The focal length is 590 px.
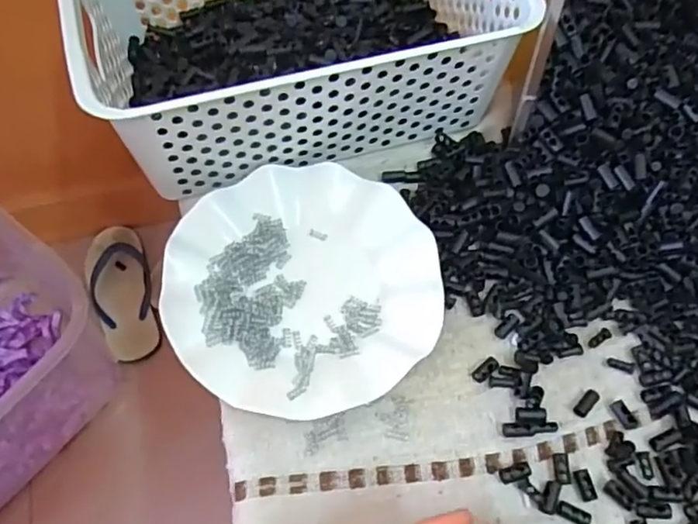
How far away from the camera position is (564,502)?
1.156 feet

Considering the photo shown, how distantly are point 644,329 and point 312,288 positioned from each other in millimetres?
229

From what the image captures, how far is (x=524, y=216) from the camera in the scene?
412 mm

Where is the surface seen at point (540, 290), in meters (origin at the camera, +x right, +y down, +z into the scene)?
(0.135, 0.020, 0.414)

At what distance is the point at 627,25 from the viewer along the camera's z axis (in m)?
0.43

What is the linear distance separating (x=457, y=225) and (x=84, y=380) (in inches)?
26.31

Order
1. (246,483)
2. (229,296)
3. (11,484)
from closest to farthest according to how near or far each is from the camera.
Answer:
(246,483), (229,296), (11,484)

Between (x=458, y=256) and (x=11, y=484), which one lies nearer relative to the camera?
(x=458, y=256)

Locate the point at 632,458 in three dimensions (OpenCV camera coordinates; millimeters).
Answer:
(175, 121, 363)

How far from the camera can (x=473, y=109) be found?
45.2 cm

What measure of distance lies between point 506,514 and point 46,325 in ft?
2.54

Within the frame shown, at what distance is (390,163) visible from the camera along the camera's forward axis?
467 mm

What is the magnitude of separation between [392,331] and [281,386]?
0.08 meters

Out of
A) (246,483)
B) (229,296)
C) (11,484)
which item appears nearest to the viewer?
(246,483)

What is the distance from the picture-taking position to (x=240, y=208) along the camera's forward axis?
0.43 metres

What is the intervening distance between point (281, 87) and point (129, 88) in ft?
0.58

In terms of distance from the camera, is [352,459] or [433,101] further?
[433,101]

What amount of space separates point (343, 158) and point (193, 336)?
0.588ft

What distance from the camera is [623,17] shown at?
1.438 ft

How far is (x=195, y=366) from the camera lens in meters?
0.37

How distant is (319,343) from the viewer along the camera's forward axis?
1.292ft

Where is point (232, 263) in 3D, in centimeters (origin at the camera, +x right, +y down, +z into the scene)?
(-8.2, 0.1, 41.3)

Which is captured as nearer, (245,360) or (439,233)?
(245,360)
